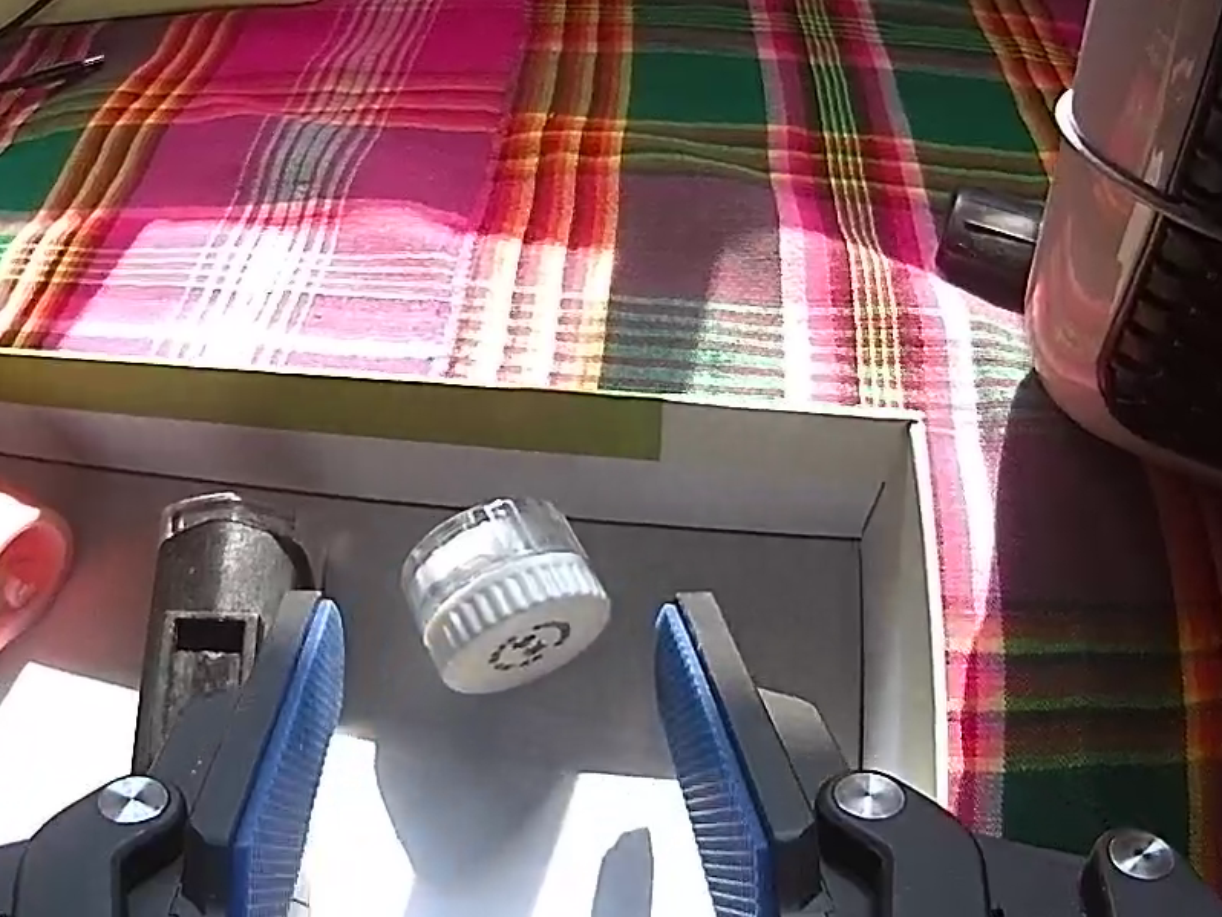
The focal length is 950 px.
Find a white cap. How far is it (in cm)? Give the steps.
Location: (506, 619)
Endpoints: (418, 636), (585, 553)
Size in the image = sqrt((585 - 418)^2 + (636 - 553)^2) = 186 px
Actual size ≈ 2.6 cm
Distance from the camera = focal length * actual size / size in the image = 950 * 2.6 / 186 = 13.3 cm
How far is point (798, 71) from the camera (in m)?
0.245
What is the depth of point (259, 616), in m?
0.133
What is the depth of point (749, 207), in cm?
20.6
